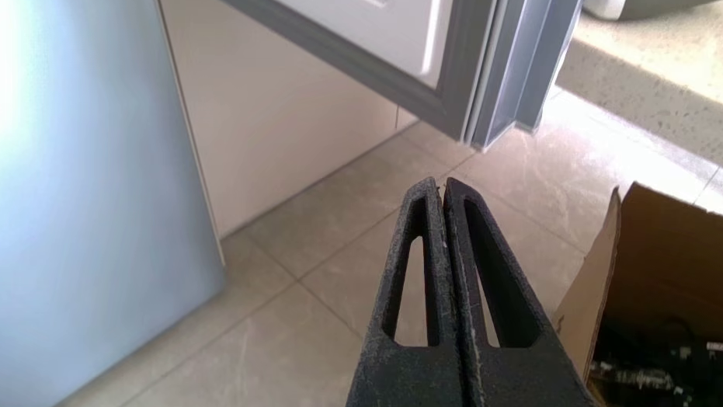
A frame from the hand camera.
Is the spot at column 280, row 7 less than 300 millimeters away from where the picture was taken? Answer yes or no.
No
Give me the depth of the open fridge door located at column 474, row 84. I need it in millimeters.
291 millimeters
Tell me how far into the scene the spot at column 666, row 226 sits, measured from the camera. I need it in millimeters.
915 millimeters
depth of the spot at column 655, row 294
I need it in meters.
1.014 meters
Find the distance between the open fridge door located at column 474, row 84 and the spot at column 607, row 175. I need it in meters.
1.419 meters
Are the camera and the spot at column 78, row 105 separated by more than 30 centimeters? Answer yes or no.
Yes
